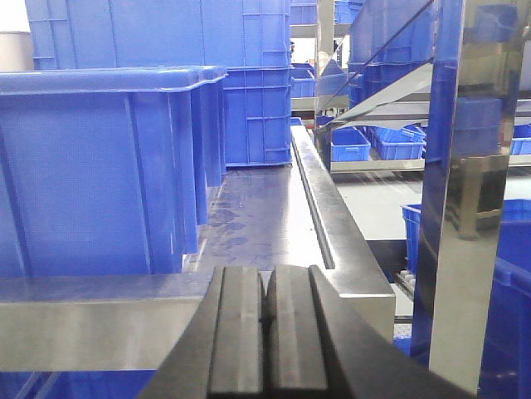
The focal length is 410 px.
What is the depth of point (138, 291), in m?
0.307
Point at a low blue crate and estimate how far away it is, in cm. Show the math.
Position in the image: (257, 91)
Opposite edges: (257, 68), (259, 164)
Size in pixels = √((259 − 257)² + (164 − 68)²) = 96 px
Physical size ≈ 16.1 cm
Distance = focal length × physical size / size in pixels = 410 × 16.1 / 96 = 68.8 cm
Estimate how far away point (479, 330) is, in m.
0.296
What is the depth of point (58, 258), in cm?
33.5
